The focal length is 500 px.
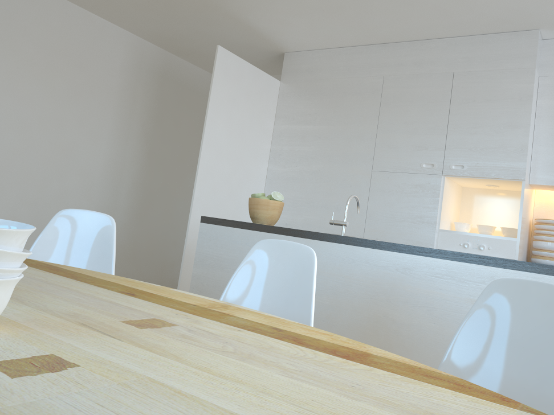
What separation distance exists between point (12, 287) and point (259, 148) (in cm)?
410

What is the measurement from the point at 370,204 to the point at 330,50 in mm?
1540

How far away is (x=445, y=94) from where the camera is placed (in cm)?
405

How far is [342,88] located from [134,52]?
7.24 ft

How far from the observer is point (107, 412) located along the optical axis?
1.73 ft

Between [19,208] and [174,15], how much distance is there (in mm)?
2162

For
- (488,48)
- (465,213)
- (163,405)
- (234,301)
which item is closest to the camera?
(163,405)

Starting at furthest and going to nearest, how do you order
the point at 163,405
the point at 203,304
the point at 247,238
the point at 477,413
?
the point at 247,238, the point at 203,304, the point at 477,413, the point at 163,405

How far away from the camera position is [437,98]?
409cm

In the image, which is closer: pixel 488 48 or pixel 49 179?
pixel 488 48

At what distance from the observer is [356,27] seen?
414 centimetres

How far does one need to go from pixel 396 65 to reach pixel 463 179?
114 centimetres

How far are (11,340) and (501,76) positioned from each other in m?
3.94

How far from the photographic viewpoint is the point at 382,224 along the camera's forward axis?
4.23m

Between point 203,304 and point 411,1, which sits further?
point 411,1

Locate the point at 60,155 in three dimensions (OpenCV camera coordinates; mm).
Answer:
(-1975, -478, 4586)

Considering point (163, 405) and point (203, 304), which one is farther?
point (203, 304)

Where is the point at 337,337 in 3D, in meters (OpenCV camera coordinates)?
(0.13, 0.28, 1.09)

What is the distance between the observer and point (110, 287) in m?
1.31

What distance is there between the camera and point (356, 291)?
2.36 m

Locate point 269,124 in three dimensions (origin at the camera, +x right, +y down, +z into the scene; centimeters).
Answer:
(-8, -81, 490)

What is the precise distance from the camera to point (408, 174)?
415 cm

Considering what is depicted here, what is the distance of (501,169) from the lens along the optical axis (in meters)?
3.76
